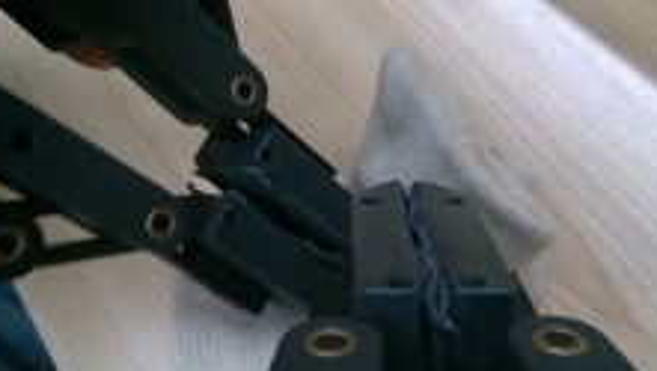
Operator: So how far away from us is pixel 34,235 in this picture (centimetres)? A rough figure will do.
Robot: 8 centimetres
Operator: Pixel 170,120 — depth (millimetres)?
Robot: 199 millimetres
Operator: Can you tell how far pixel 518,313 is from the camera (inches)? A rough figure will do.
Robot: 3 inches
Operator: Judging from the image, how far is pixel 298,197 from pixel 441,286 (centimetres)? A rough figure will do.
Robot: 4 centimetres
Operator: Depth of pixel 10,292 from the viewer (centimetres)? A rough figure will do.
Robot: 28 centimetres
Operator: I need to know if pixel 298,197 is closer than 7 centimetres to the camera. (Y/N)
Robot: N
